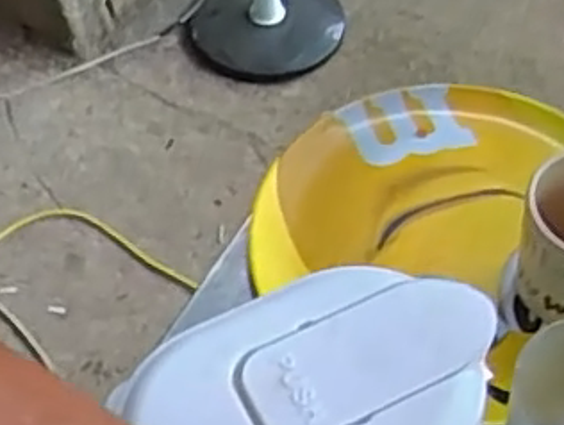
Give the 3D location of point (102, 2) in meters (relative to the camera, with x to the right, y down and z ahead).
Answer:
(-0.315, -0.368, 1.825)

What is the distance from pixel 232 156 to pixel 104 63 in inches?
11.79

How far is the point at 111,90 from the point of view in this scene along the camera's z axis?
1.755 meters

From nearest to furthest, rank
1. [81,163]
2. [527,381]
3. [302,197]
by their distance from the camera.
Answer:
[527,381] → [302,197] → [81,163]

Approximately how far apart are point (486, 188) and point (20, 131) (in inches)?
47.75

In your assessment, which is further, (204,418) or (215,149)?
(215,149)

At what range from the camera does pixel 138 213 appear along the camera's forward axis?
1623 mm

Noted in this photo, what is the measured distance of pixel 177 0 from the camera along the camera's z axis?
1.947 metres

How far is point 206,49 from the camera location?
1864 mm

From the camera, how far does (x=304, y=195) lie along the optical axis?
0.651 m

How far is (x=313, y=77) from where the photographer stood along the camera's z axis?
187.1 cm

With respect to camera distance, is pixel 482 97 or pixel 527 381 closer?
pixel 527 381

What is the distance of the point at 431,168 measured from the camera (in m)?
0.668

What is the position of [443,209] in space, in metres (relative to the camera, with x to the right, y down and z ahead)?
(0.103, -0.002, 0.657)

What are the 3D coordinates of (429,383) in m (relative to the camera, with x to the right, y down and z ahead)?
(0.054, 0.062, 0.373)

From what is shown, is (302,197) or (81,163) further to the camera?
(81,163)

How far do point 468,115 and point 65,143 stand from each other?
1.127 metres

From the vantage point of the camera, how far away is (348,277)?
40.7 centimetres

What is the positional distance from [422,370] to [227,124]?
1.374m

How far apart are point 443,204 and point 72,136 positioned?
1147mm

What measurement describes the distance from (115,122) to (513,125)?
1.123 m

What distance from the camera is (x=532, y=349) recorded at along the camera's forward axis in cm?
45.3

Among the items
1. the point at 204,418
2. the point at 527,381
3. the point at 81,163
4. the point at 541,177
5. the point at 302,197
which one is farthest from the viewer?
the point at 81,163
